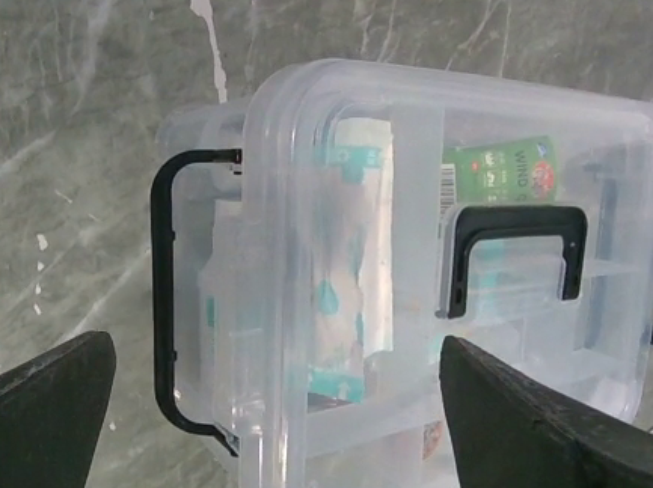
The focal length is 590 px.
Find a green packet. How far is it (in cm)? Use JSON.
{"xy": [505, 173], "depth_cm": 22.2}
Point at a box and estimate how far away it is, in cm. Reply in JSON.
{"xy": [365, 211], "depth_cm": 19.2}
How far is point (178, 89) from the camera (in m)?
0.281
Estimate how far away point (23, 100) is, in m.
0.247
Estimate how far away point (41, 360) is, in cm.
11.8
